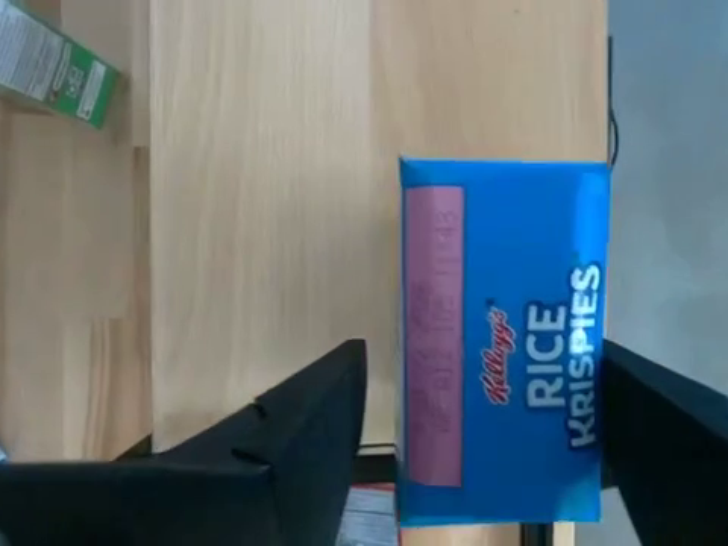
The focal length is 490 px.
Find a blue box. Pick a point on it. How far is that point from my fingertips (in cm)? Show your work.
Where the fingertips would meet: at (480, 358), depth ≈ 10.9 cm
Blue box: at (504, 342), depth ≈ 8.4 cm
Ahead = object depth - fingertip depth = 8.4 - 10.9 = -2.5 cm
Right of the fingertips ≈ 0.2 cm
Down from the fingertips ≈ -0.7 cm
Distance = √(ahead² + right² + down²) = √((-2.5)² + 0.2² + (-0.7)²) = 2.6 cm
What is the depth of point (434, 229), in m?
0.08
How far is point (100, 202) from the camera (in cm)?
33.2
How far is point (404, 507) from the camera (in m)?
0.08
